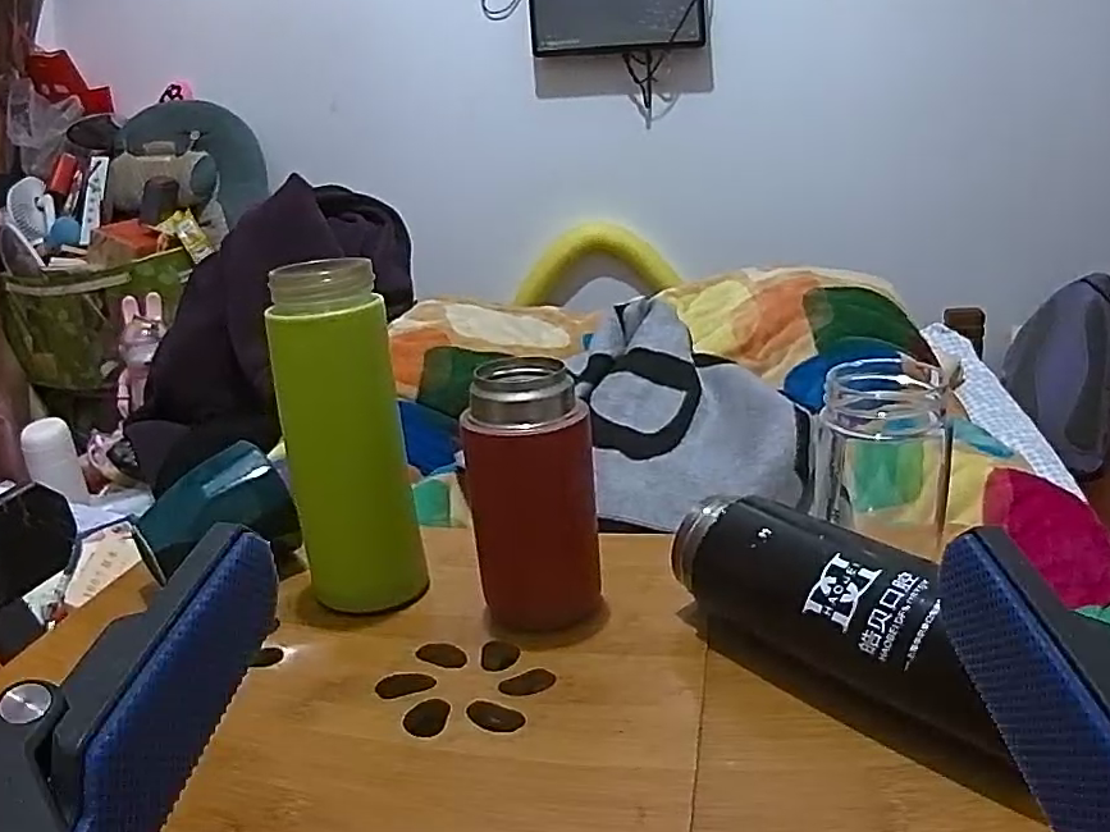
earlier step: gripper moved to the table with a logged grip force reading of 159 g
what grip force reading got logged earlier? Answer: 159 g
The shorter red cup @ (530, 496): how wide (cm)? Digits only. Answer: 6.0
Who's farther from the camera here, the dark teal cup @ (223, 489) or the black cup @ (857, 624)? Answer: dark teal cup
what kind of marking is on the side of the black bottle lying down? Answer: white logo and lettering
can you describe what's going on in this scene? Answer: a few open bottles and cups sit on a wooden table, some standing and some tipped over, with gripper jaws at the edges. behind it there's a colorful quilt with clothes on it, a pile of odds and ends on the left, and a dark screen on a pale wall.
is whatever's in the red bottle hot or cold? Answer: can't tell, a photo doesn't show temperature.
I'd like the distance from the camera to the tall green cup @ (345, 438). (Unit: cm) Digits only. Answer: 37.1
